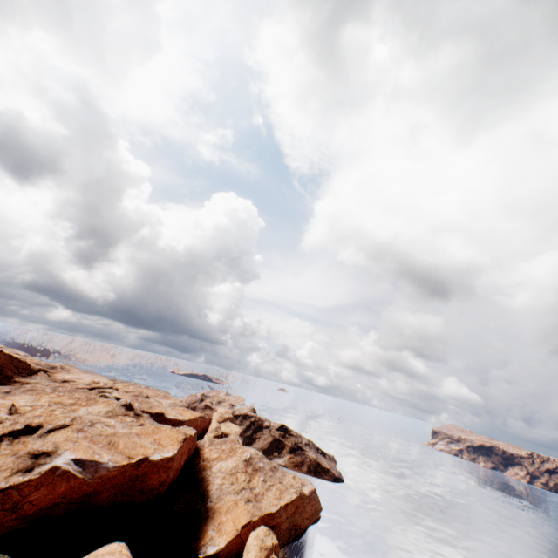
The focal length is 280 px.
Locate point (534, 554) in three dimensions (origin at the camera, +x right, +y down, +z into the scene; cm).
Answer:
(5795, 6230, 6319)

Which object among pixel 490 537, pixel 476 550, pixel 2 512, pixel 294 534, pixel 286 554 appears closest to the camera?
pixel 2 512

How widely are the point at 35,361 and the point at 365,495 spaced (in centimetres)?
9273

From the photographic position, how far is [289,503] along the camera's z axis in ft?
143

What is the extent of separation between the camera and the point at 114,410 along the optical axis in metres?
54.1

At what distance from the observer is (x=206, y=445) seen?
61281 mm

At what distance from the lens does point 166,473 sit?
130ft

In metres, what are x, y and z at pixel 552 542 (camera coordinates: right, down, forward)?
(70.84, 68.36, 72.31)

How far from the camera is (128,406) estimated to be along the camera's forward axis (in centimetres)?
5591

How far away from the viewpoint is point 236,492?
46.4m

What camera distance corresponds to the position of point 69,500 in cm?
2944

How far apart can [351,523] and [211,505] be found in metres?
31.9

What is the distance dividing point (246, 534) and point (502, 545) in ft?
218

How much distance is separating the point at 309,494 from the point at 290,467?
3458 cm

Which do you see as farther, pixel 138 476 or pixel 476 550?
pixel 476 550

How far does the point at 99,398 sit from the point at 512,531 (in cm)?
10805

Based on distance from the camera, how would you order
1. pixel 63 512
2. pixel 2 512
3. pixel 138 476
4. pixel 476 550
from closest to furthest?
pixel 2 512 < pixel 63 512 < pixel 138 476 < pixel 476 550

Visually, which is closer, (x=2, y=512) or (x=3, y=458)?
(x=2, y=512)

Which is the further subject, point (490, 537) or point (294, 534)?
point (490, 537)

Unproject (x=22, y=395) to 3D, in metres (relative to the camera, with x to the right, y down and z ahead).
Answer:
(-45.30, 20.53, 49.22)

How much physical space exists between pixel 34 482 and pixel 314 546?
42.7 meters

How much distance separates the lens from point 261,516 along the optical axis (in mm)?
39500

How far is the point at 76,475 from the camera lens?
28.6m
